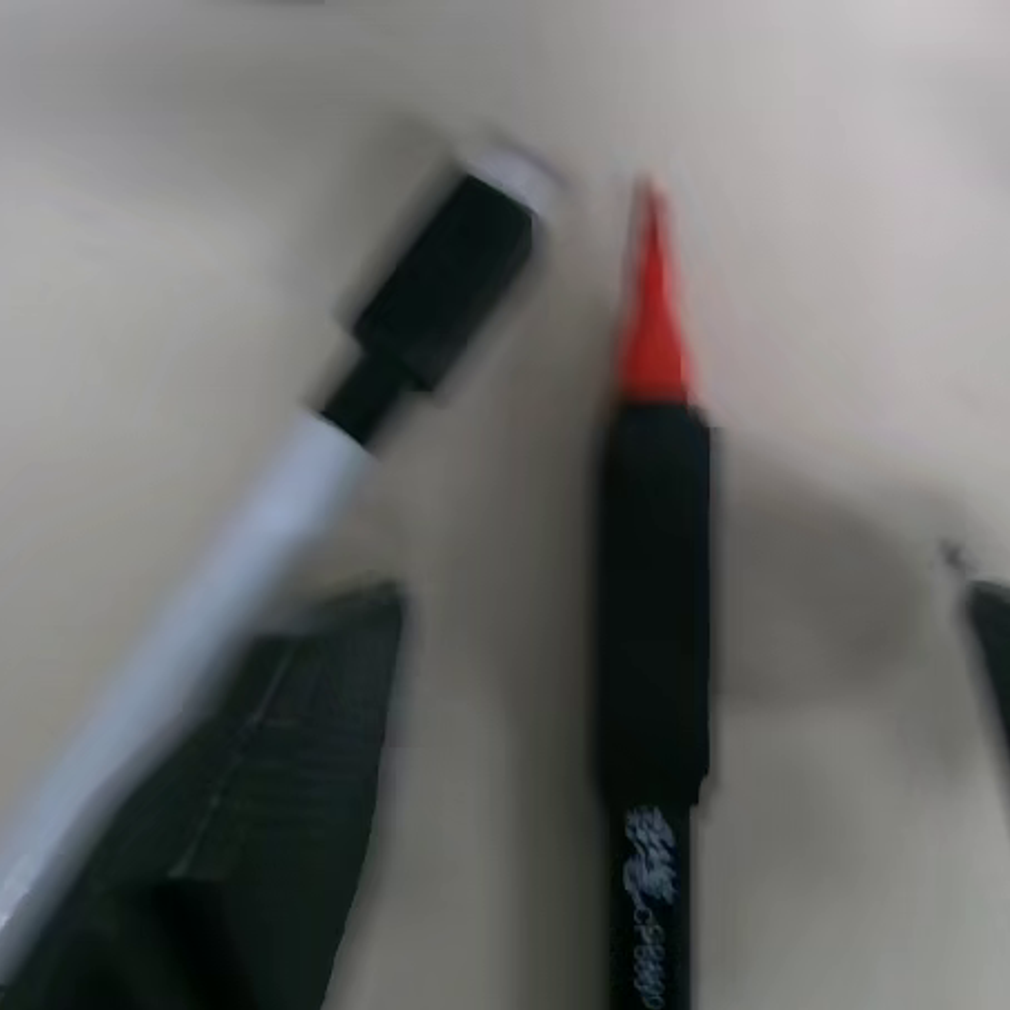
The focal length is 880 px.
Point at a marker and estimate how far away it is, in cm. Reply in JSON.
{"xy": [657, 461], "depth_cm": 10.4}
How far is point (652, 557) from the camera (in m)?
0.103
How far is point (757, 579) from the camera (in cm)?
11.4
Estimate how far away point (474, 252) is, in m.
0.105
